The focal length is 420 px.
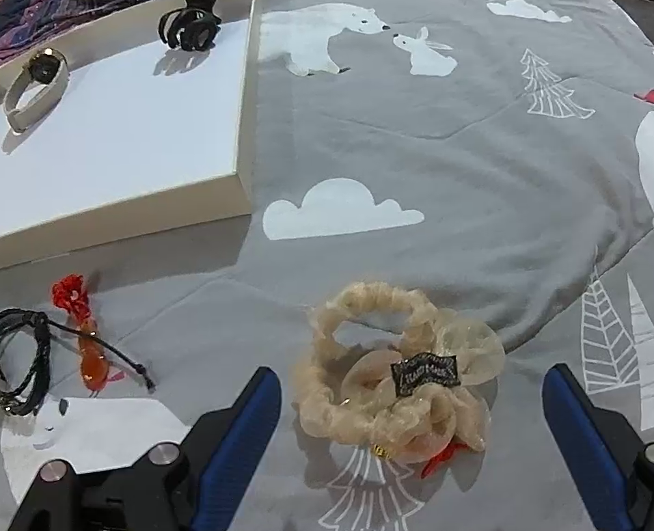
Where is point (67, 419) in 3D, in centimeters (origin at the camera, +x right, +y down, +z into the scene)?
(-14.2, 8.0, 18.2)

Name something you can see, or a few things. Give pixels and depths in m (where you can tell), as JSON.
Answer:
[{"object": "white tray", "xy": [241, 93], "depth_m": 0.221}, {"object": "watch", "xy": [36, 86]}, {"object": "bed", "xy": [477, 147], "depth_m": 0.225}, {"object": "cream scrunchie", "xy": [395, 374], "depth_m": 0.161}]

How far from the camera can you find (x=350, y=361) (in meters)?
0.180

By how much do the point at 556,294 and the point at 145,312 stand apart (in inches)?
8.12

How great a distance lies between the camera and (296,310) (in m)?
0.196

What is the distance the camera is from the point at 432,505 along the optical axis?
0.490ft

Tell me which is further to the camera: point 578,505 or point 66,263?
point 66,263

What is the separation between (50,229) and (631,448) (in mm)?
266

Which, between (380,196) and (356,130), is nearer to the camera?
(380,196)

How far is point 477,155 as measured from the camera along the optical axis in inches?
8.77

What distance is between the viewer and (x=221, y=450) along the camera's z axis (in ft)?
0.263

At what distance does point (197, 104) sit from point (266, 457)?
227 millimetres

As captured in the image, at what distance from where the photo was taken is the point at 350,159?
23.2cm

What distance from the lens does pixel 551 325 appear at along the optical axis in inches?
6.96

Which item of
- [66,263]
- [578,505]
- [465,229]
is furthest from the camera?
[66,263]

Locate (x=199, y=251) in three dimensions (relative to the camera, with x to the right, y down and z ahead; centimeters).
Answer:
(-6.8, -0.7, 21.7)

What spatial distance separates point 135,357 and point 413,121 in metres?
0.203

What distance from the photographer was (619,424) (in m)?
0.069
